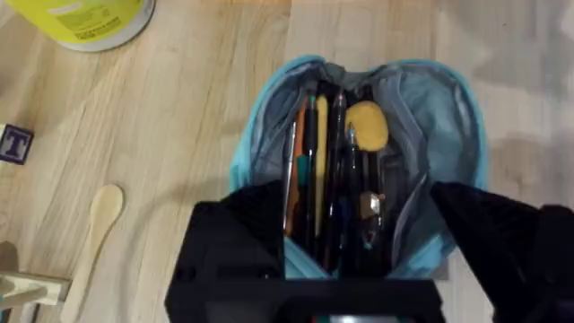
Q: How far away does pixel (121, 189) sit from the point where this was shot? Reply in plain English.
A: The z-distance from the camera to pixel (121, 189) is 10.8in.
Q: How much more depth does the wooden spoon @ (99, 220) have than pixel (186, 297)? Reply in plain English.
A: The wooden spoon @ (99, 220) sits deeper in the scene than pixel (186, 297), by 6.7in.
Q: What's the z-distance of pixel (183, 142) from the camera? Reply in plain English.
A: The depth of pixel (183, 142) is 11.2in.
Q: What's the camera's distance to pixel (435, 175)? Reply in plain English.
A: From the viewpoint of this photo, pixel (435, 175) is 8.9in away.
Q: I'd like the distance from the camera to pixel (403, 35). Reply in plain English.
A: Seen from the camera, pixel (403, 35) lies at a depth of 11.8in.
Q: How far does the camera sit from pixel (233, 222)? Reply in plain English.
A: From where the picture was taken, pixel (233, 222) is about 5.1in away.
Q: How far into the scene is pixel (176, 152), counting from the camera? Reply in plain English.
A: Judging by eye, pixel (176, 152) is 11.1in from the camera.
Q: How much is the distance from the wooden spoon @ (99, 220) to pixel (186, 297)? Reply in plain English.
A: The Euclidean distance from the wooden spoon @ (99, 220) to pixel (186, 297) measures 8.3in.
